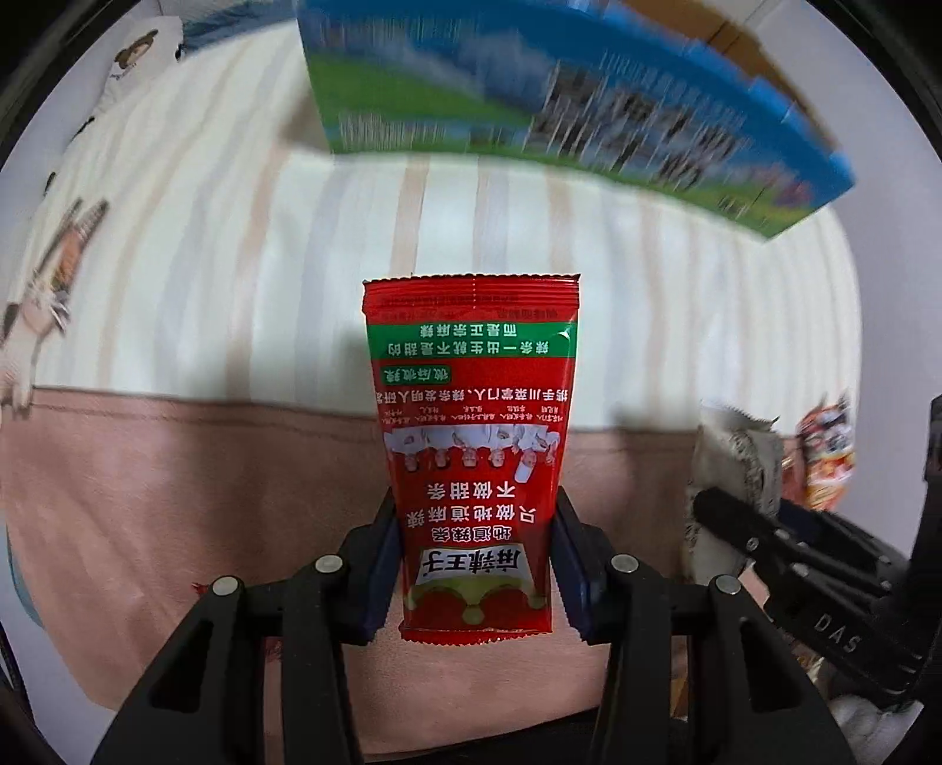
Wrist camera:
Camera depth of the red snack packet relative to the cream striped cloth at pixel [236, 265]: closer.
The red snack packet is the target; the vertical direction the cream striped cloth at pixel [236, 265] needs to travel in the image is down.
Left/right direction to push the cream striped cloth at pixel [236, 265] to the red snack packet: right.
